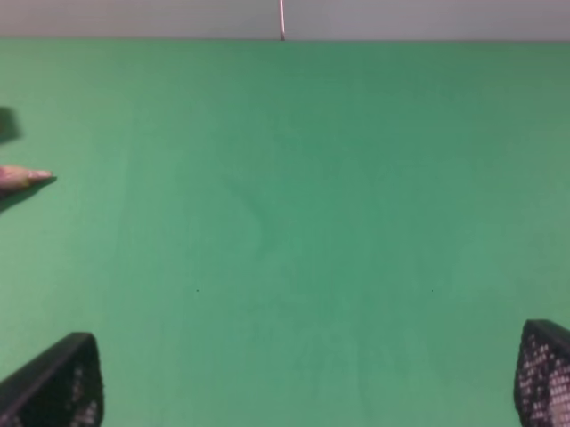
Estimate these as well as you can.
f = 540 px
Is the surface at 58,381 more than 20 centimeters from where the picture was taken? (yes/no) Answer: no
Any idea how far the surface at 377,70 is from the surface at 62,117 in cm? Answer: I get 34.4 centimeters.
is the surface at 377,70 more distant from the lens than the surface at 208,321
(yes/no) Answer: yes
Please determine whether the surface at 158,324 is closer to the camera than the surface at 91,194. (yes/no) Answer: yes
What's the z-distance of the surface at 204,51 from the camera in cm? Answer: Approximately 64.9 centimeters.
